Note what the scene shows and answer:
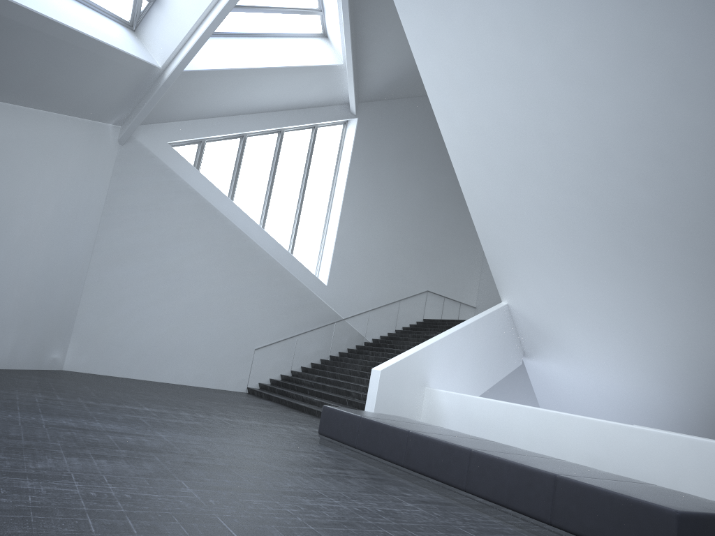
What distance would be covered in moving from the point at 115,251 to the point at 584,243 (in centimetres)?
1084

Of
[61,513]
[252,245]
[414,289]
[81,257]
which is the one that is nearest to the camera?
[61,513]

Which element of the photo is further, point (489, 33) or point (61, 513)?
point (489, 33)

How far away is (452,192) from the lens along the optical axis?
25.0m

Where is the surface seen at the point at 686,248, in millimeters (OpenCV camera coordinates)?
(5424, -317, 10224)

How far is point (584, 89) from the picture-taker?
9.81 meters

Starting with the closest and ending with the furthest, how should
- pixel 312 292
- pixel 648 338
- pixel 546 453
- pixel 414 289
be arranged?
pixel 546 453, pixel 648 338, pixel 312 292, pixel 414 289

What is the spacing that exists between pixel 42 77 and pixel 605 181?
1013 cm

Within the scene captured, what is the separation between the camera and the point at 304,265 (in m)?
19.5

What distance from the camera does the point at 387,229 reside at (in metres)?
22.2

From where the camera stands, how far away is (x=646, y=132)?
30.7 ft

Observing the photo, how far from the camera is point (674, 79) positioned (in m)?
8.39

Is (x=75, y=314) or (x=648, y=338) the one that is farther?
(x=75, y=314)

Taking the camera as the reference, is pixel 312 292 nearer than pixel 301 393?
No

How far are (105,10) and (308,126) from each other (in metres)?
8.56

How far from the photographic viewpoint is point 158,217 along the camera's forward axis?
16.0 m

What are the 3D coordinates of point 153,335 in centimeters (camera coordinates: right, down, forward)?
(-524, 173, 1590)

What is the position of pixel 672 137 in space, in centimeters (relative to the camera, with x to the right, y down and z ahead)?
(459, -191, 901)

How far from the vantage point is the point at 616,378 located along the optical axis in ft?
48.7

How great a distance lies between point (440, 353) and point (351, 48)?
8534 mm

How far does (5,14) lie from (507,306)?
43.3ft

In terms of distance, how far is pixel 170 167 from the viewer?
16199 millimetres

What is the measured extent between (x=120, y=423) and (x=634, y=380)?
11335 millimetres
